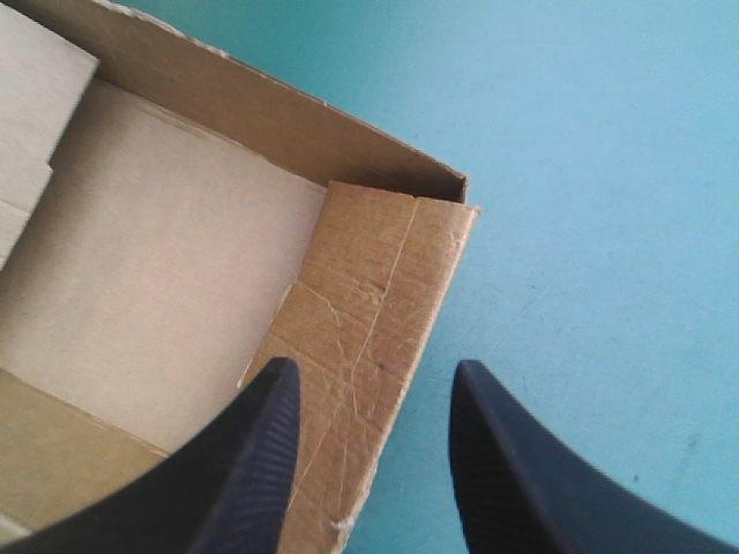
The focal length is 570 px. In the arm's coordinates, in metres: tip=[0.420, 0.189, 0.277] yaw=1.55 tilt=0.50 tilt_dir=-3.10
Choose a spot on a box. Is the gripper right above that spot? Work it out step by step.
Box: pixel (222, 225)
Going straight down, the gripper lands at: (379, 354)
Offset right in the image ~ -0.090 m
Offset up in the image ~ 0.071 m
Image right, in the arm's axes = (cos(yaw), sin(yaw)) = (cos(1.55), sin(1.55)) = (0.021, 1.000)
Image up, in the arm's axes = (-sin(yaw), cos(yaw)) = (-1.000, 0.021)
Move = offset right * image right + offset up * image up = -0.090 * (0.021, 1.000) + 0.071 * (-1.000, 0.021) = (-0.073, -0.089) m
Target = tip + move = (0.420, 0.189) + (-0.073, -0.089) = (0.347, 0.100) m
Distance to move = sqrt((-0.073)**2 + (-0.089)**2) = 0.115 m
Lined up (within 0.02 m)? 0.115 >= 0.02, so no
